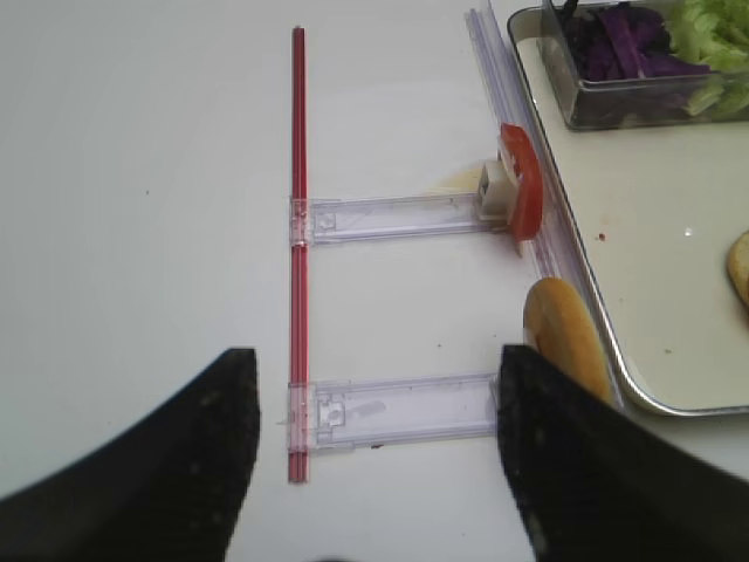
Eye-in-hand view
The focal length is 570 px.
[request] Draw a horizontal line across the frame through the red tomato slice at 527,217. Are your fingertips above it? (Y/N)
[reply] N.
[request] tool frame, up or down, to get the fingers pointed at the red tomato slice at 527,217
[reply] It's down.
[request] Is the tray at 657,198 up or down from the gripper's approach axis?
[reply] To aim directly at the tray at 657,198, the end effector must shift, in its own frame, down.
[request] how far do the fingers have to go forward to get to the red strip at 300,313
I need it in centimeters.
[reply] Roughly 22.8 centimeters ahead of the tips.
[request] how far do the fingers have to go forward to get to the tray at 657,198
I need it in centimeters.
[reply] Roughly 29.6 centimeters ahead of the tips.
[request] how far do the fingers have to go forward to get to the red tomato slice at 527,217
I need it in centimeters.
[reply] Roughly 23.8 centimeters ahead of the tips.
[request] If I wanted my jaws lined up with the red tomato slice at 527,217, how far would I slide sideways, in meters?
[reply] That's 0.096 meters to the right.
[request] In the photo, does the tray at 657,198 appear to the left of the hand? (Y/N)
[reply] N
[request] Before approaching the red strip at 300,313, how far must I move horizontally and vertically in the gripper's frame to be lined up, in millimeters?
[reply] Go 48 millimeters to the left and 101 millimeters down.
